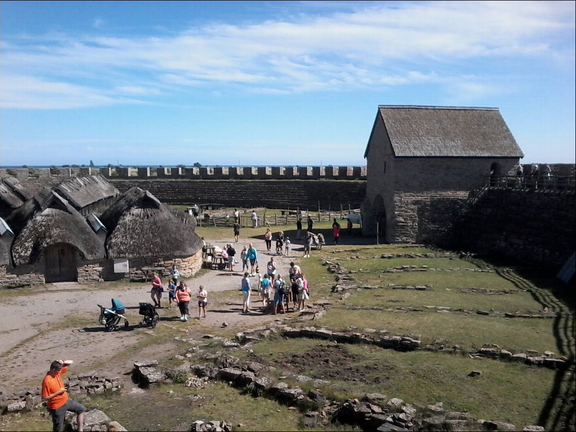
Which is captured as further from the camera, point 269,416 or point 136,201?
point 136,201

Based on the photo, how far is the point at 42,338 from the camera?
509 inches

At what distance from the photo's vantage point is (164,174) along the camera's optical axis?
167 feet

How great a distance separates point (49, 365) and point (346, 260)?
52.2ft

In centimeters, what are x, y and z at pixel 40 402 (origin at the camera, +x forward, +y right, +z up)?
(930, -453, -340)

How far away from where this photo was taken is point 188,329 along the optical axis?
581 inches

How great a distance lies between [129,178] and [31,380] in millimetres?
42341

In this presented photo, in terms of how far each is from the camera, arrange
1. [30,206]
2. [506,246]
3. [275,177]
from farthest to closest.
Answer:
[275,177]
[506,246]
[30,206]

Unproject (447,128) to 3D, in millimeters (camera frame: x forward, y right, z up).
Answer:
(30083, 9420, 5146)

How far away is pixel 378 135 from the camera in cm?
3114

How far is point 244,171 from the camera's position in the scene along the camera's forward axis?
48.8 m

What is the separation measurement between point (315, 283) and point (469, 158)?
13.6m

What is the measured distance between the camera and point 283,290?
16656 millimetres

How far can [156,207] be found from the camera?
21200 mm

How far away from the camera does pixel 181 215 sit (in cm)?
2495

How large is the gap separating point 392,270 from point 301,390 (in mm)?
13233

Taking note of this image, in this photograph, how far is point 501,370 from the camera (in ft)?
37.1

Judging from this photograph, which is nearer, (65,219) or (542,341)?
(542,341)

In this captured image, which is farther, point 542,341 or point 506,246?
point 506,246

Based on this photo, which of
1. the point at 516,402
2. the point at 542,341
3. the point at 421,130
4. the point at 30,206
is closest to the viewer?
the point at 516,402

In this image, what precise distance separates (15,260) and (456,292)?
15720 millimetres

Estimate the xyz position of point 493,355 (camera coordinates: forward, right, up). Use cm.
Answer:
(1205, 486, -329)

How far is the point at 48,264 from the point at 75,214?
213cm
